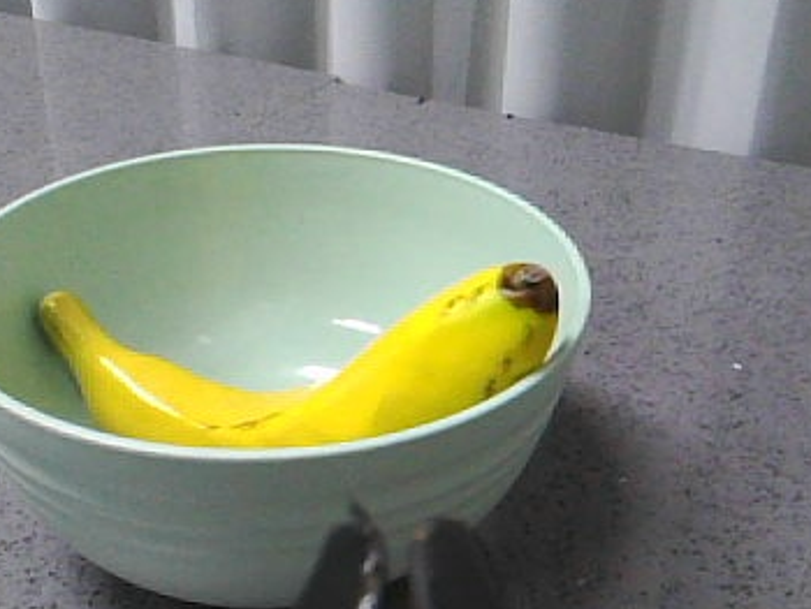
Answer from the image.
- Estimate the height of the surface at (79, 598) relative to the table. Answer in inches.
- 0.0 inches
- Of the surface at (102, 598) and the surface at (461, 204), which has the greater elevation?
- the surface at (461, 204)
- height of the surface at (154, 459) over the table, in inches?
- 3.6 inches
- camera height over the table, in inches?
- 9.9 inches
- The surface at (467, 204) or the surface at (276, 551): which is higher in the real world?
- the surface at (467, 204)
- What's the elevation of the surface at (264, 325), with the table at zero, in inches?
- 1.3 inches
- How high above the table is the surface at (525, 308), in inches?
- 4.3 inches
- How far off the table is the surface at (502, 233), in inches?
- 3.3 inches
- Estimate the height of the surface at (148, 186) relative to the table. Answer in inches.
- 3.4 inches
